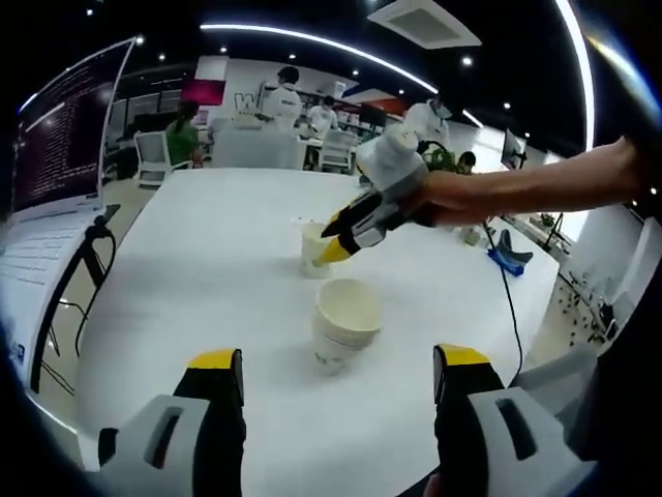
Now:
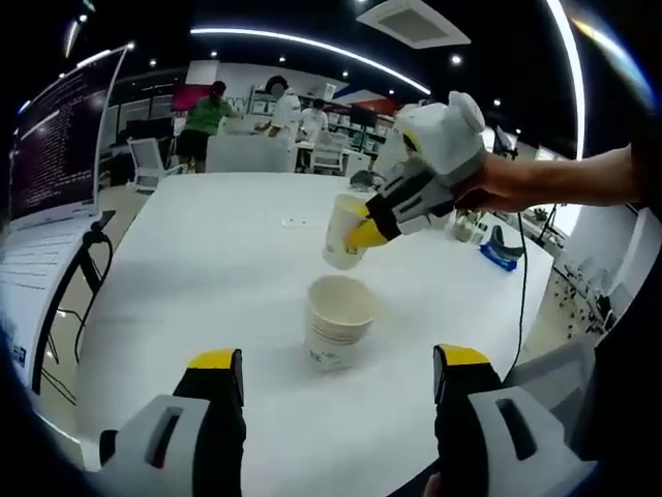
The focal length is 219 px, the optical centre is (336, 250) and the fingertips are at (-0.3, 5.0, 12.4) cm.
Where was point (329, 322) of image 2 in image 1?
[337, 326]
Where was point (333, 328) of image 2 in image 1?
[341, 333]
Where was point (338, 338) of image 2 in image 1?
[345, 342]
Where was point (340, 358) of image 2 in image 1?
[346, 362]
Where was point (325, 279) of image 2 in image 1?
[334, 281]
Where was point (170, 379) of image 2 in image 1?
[171, 376]
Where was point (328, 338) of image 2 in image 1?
[335, 342]
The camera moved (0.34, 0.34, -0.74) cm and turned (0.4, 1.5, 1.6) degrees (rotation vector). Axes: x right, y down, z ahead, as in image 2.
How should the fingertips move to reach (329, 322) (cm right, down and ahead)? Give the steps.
Same point in image 1: (337, 326)
Lens distortion: small
Corrected for the turn = (337, 326) rotated by (-0.4, -1.5, -1.6) degrees = (333, 328)
Parallax in y = 328 - 322 = 6 px, too small to triangulate
Depth ≈ 20.2 cm
Right of the camera ≈ -0.7 cm
Down from the camera ≈ 6.9 cm
From the fingertips = (right, down, depth) - fingertips = (-0.7, 6.9, 20.2) - (-0.3, 5.0, 12.4) = (-0.4, 1.9, 7.8) cm
Is that point where the fingertips would close? no
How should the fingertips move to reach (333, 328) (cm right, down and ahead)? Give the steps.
Same point in image 1: (341, 333)
Lens distortion: small
Corrected for the turn = (341, 333) rotated by (-0.4, -1.5, -1.6) degrees = (338, 335)
Parallax in y = 335 - 328 = 7 px, too small to triangulate
Depth ≈ 20.3 cm
Right of the camera ≈ -0.3 cm
Down from the camera ≈ 7.6 cm
From the fingertips = (right, down, depth) - fingertips = (-0.3, 7.6, 20.3) - (-0.3, 5.0, 12.4) = (0.0, 2.6, 7.9) cm
Is that point where the fingertips would close? no
